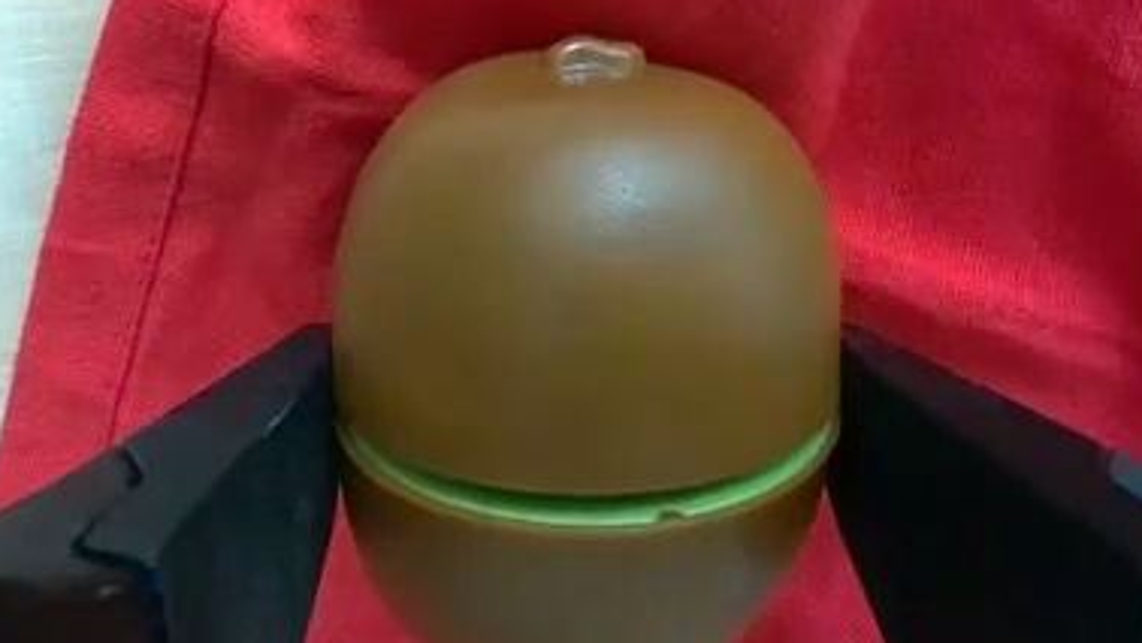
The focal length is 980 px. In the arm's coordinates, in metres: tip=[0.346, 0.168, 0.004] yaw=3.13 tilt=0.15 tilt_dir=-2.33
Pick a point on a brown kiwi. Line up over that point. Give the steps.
Brown kiwi: at (584, 393)
Where the gripper would land: (598, 375)
Error right in the picture ≈ -0.006 m
Error up in the picture ≈ 0.011 m
Picture right, in the arm's axes = (cos(yaw), sin(yaw)) = (cos(3.13), sin(3.13)) = (-1.000, 0.012)
Picture up, in the arm's axes = (-sin(yaw), cos(yaw)) = (-0.012, -1.000)
Move = error right × picture right + error up × picture up = -0.006 × (-1.000, 0.012) + 0.011 × (-0.012, -1.000) = (0.006, -0.011) m
Target = tip + move = (0.346, 0.168) + (0.006, -0.011) = (0.352, 0.157) m
Length of the move = √(0.006² + (-0.011)²) = 0.013 m
Lined up to begin with (within 0.02 m)? 0.013 < 0.02, so yes
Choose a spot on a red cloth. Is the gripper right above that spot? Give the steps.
Red cloth: at (986, 16)
Where the gripper would land: (598, 375)
Error right in the picture ≈ 0.045 m
Error up in the picture ≈ 0.040 m
Picture right, in the arm's axes = (cos(yaw), sin(yaw)) = (cos(3.13), sin(3.13)) = (-1.000, 0.012)
Picture up, in the arm's axes = (-sin(yaw), cos(yaw)) = (-0.012, -1.000)
Move = error right × picture right + error up × picture up = 0.045 × (-1.000, 0.012) + 0.040 × (-0.012, -1.000) = (-0.045, -0.039) m
Target = tip + move = (0.346, 0.168) + (-0.045, -0.039) = (0.301, 0.129) m
Length of the move = √((-0.045)² + (-0.039)²) = 0.060 m
Lined up (within 0.02 m)? 0.060 ≥ 0.02, so no
